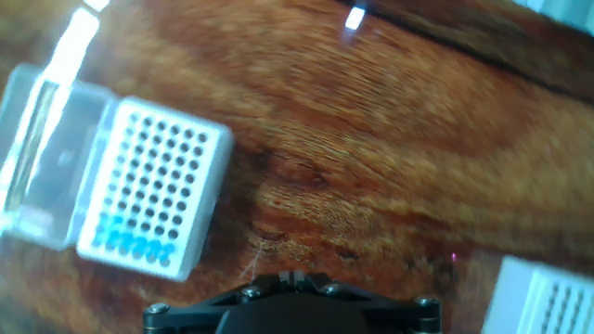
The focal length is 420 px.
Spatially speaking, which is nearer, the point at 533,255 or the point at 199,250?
the point at 199,250

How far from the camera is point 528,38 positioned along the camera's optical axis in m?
0.382

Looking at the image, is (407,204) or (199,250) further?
(407,204)

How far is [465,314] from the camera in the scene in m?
0.376

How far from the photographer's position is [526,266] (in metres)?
0.348

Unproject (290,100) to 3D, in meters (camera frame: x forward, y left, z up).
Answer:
(0.374, 0.008, 0.056)

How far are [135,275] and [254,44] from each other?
0.227 meters

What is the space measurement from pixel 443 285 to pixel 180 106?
283 millimetres

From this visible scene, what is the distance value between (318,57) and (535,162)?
217 mm

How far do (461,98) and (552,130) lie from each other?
0.088m

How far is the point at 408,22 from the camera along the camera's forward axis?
1.243 feet

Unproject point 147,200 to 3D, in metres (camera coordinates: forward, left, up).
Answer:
(0.311, 0.113, -0.028)

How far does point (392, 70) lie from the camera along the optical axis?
1.239 ft

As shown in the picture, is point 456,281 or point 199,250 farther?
point 456,281

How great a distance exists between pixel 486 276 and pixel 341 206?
145mm

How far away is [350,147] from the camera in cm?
37.5

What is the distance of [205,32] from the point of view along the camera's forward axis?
1.222 feet

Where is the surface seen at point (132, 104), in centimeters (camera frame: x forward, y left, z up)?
(31.3, 12.5, 4.4)

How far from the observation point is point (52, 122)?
364 millimetres

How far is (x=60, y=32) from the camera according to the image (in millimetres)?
368

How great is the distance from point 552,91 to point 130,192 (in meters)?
0.372
